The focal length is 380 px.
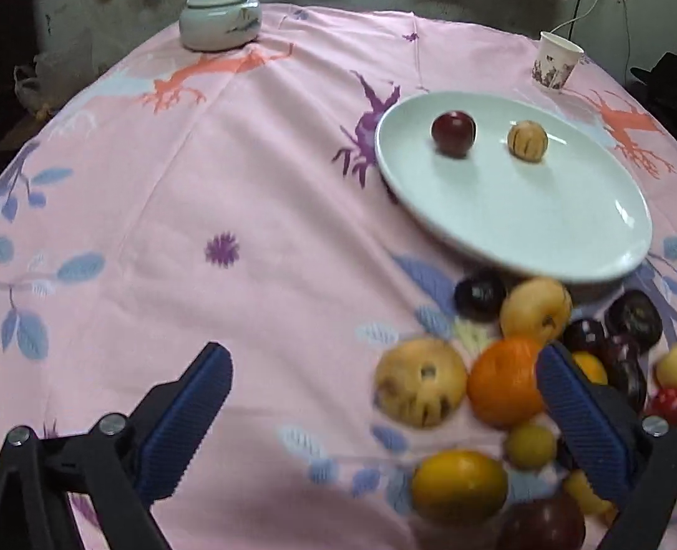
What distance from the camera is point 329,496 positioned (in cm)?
15.9

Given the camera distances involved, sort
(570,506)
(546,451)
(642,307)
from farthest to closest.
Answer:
(642,307) > (546,451) > (570,506)

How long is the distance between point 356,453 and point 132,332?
0.146 meters

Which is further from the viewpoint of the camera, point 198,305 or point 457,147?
point 457,147

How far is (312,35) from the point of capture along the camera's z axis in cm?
52.6

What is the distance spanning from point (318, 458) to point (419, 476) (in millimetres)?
50

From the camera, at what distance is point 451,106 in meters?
0.349

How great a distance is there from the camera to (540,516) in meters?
0.125

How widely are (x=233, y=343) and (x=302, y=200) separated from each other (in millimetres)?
124

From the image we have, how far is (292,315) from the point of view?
8.80 inches

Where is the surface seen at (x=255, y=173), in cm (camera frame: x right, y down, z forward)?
(-6.9, -8.2, 30.3)

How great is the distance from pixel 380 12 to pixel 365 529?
0.798 meters

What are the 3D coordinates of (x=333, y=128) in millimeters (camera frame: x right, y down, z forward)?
(-6, -134, 335)

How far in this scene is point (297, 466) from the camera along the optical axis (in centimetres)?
16.8

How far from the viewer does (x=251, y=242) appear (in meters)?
0.258

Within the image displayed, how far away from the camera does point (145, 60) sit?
0.454 metres

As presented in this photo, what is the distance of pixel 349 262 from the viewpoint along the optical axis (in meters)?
0.249

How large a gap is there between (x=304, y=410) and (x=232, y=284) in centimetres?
9.2

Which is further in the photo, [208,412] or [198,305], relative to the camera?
[198,305]

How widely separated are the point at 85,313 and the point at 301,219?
0.167m

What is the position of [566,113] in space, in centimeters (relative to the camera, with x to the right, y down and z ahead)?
(30.3, -21.3, 41.5)

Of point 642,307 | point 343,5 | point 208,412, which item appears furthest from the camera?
point 343,5

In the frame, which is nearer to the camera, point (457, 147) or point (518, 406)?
point (518, 406)
